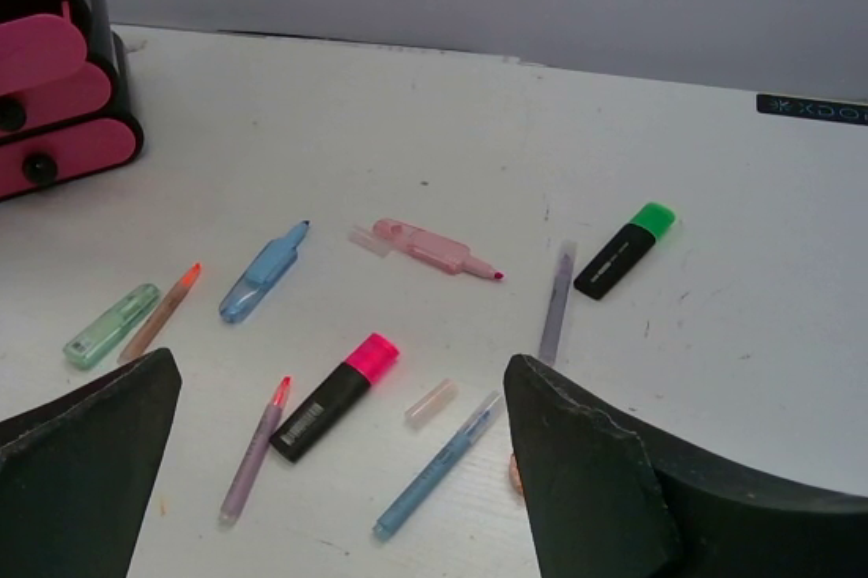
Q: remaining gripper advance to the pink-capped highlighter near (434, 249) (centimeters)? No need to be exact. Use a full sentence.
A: The gripper's remaining advance to be level with the pink-capped highlighter near (434, 249) is 26 centimeters.
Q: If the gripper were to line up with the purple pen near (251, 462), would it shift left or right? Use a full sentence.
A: In the photo, the purple pen near (251, 462) is found to the left of the gripper.
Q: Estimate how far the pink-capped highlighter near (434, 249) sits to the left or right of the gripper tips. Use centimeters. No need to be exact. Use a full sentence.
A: To line the gripper up with the pink-capped highlighter near (434, 249), it needs to move 6 centimeters to the right.
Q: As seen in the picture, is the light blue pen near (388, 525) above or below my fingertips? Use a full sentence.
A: In the picture, the light blue pen near (388, 525) is below the fingertips.
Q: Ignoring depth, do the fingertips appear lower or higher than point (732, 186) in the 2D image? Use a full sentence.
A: The fingertips are lower in the 2D image.
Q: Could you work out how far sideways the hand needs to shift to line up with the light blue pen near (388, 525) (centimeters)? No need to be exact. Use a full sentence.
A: The left/right displacement of the light blue pen near (388, 525) relative to the tool tip is 2 centimeters to the right.
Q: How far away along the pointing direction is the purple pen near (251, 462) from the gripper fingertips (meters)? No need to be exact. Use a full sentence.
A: Along the gripper's pointing direction, the purple pen near (251, 462) lies ahead of the fingertips by 0.09 meters.
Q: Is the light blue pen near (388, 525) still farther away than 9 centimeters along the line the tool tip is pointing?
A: No
